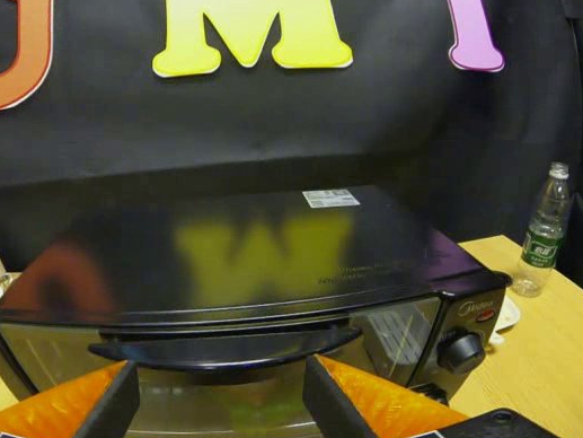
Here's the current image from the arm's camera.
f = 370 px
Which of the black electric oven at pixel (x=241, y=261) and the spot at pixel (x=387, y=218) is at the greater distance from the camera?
the spot at pixel (x=387, y=218)

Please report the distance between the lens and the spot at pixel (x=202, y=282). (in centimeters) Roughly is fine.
19 centimeters

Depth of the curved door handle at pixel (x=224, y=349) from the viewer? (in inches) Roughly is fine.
6 inches

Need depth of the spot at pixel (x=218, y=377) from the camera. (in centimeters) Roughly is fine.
14 centimeters

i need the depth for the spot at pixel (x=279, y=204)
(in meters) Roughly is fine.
0.30 meters

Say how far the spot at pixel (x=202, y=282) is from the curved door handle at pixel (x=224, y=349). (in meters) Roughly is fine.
0.05 meters

